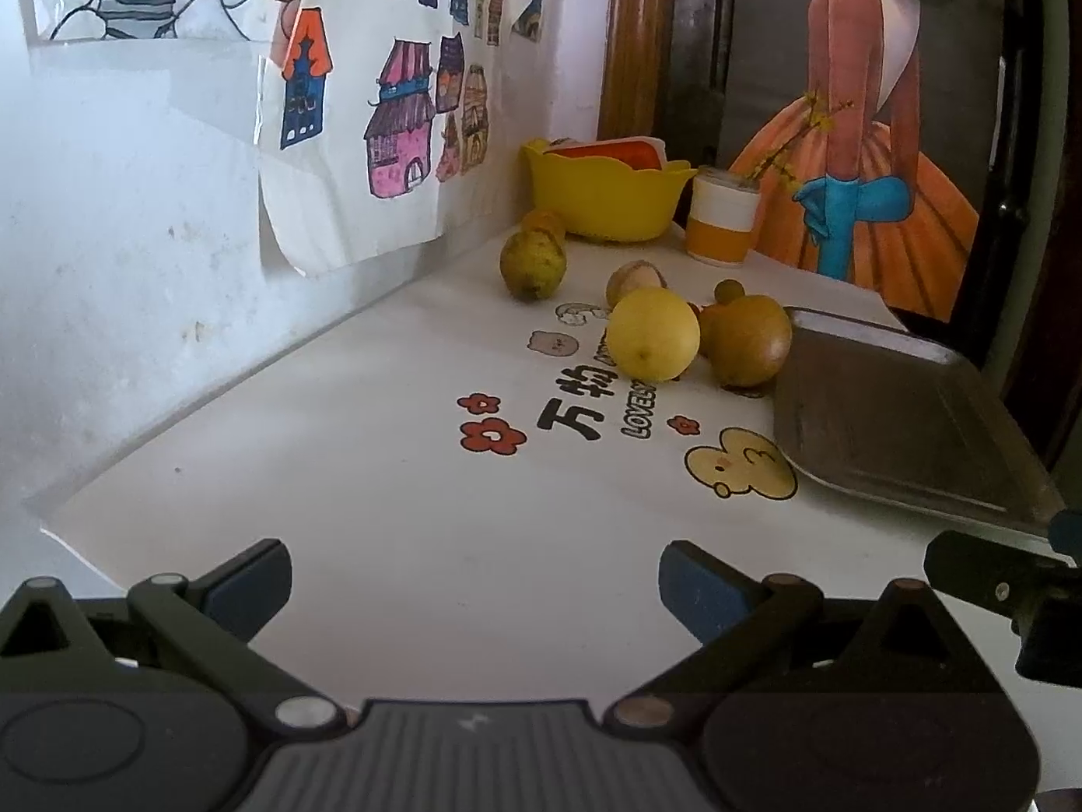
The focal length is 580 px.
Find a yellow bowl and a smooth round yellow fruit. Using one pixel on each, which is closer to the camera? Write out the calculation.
Yellow bowl: at (606, 200), depth ≈ 58.2 cm
Smooth round yellow fruit: at (653, 326), depth ≈ 31.3 cm
Depths: 31.3 < 58.2
Closer to the camera: smooth round yellow fruit
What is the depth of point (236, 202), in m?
0.258
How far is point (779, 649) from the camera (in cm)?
7.3
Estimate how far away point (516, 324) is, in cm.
39.8
